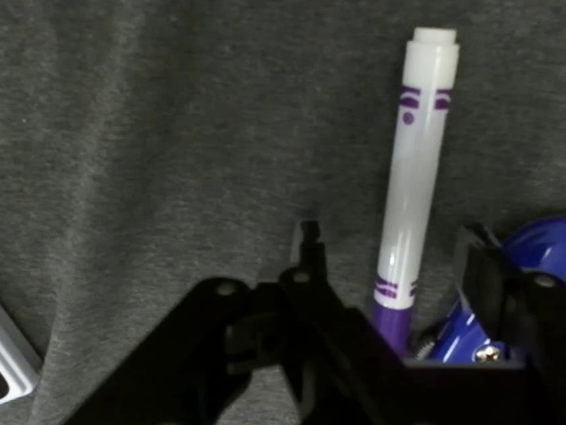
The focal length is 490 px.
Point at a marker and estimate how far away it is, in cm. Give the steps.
Pixel: (430, 49)
Edge pixels: (388, 186), (432, 193)
Span in the image = √((432 - 388)² + (193 - 186)²) = 45 px
Physical span ≈ 1.4 cm
Depth = focal length · physical span / span in the image = 490 · 1.4 / 45 = 15.2 cm
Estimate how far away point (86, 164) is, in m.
0.174
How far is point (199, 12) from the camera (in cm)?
15.6
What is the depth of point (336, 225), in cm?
18.0
